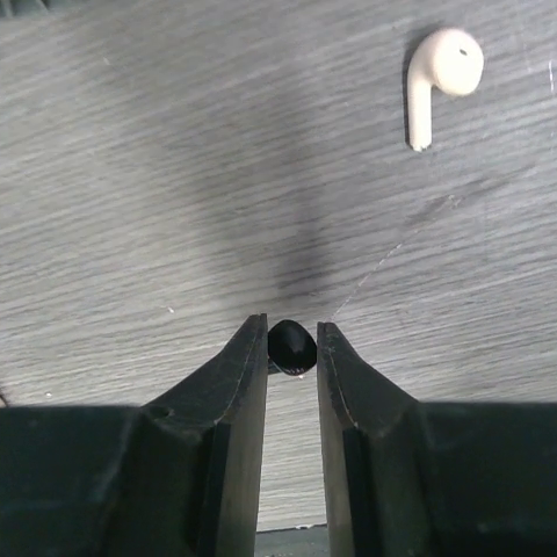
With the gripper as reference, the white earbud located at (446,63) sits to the right.
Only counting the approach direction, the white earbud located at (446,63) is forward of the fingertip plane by 1.2 in.
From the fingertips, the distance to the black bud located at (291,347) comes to 0.2 in.
